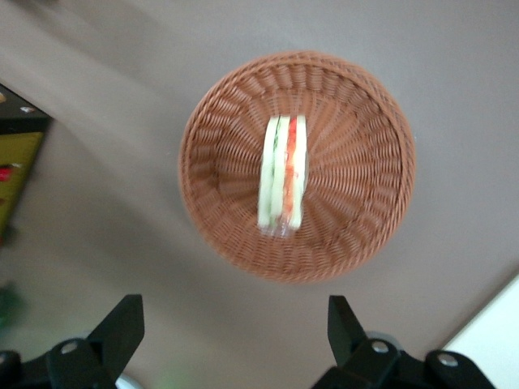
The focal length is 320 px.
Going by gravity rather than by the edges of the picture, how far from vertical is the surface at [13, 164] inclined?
3 deg
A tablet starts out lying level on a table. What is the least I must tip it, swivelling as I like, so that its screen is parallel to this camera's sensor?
16 deg
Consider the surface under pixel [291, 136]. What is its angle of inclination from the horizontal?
46 deg
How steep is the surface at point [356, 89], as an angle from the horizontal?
65 deg
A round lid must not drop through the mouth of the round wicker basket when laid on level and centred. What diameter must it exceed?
11 in
